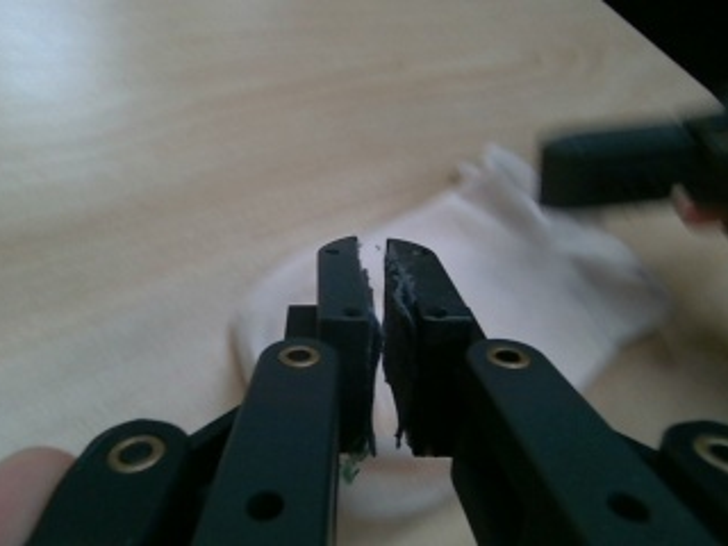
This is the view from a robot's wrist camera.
Okay, how far behind the spot at (103,149) does the spot at (654,328) sit? Tell me briefly.
Answer: By about 6.7 cm.
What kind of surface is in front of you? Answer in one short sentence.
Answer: It is a light surface with a wood-grain look.
I'm trying to tell which is farther from the camera, the spot at (176,292) or the point at pixel (526,283). Tell me briefly.
Answer: Farther: the point at pixel (526,283)
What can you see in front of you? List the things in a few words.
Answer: White cloth item, black gripper jaws, another dark gripper-like part, table
what's the real distance the point at pixel (526,283) to the spot at (262,224)
Tell me briefly.
Answer: Straight line: 10.5 cm.
how much further back is the spot at (583,335) compared to the spot at (262,224)
Tell me briefly.
Answer: About 3.4 cm.
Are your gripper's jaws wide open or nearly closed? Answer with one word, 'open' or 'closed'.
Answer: Closed
